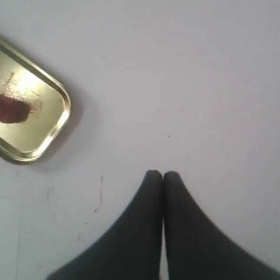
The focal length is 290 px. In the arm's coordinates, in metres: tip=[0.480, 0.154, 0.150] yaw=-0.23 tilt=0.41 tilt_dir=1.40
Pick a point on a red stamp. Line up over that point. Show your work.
Red stamp: pixel (0, 107)
Spot straight below the gripper: (162, 172)
Error right in the picture ≈ -0.147 m
Error up in the picture ≈ 0.055 m
Picture right, in the arm's axes = (cos(yaw), sin(yaw)) = (cos(-0.23), sin(-0.23)) = (0.974, -0.228)
Picture up, in the arm's axes = (-sin(yaw), cos(yaw)) = (0.228, 0.974)
Move = error right · picture right + error up · picture up = -0.147 · (0.974, -0.228) + 0.055 · (0.228, 0.974) = (-0.131, 0.087) m
Target = tip + move = (0.480, 0.154) + (-0.131, 0.087) = (0.349, 0.241) m
Length of the move = √((-0.131)² + 0.087²) = 0.157 m
Lined up before moving (within 0.02 m)? 0.157 ≥ 0.02, so no
